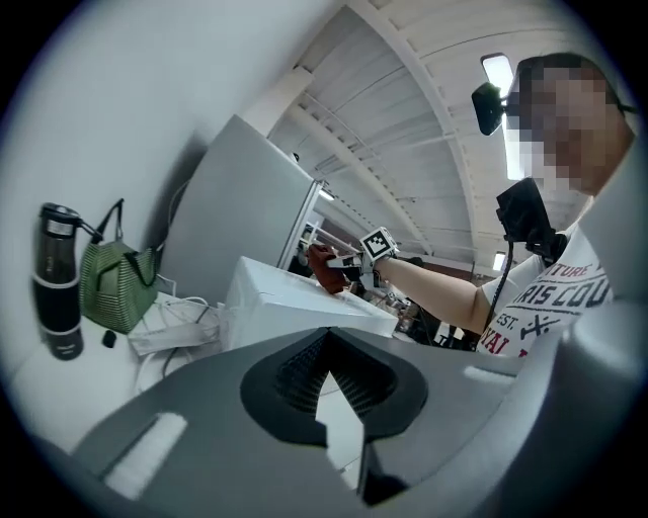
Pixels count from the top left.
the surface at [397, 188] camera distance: 2.57 metres.
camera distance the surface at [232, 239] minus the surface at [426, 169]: -1.23 metres.
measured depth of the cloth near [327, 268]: 0.43 metres.
